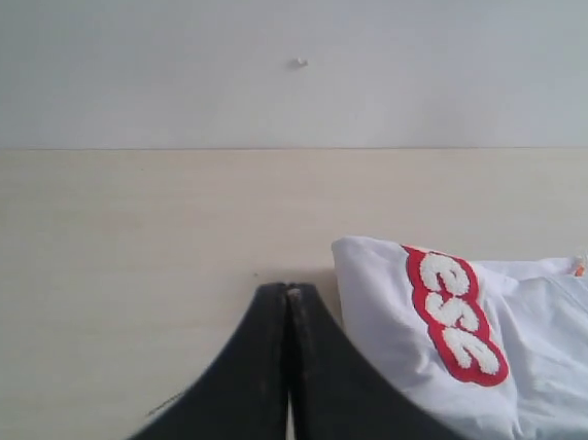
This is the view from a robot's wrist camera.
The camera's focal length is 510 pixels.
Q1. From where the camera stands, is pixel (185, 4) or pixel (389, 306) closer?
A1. pixel (389, 306)

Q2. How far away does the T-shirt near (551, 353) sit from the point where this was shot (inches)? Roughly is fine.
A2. about 17 inches

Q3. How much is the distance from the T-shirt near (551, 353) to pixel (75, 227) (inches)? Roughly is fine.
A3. about 18 inches

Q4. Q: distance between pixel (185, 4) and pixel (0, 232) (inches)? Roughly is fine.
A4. about 12 inches

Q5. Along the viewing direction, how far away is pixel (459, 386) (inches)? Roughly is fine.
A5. about 15 inches

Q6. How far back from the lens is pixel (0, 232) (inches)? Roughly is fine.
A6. about 20 inches

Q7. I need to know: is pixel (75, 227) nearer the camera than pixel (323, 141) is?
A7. yes

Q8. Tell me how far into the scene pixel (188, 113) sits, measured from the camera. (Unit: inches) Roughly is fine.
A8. about 24 inches

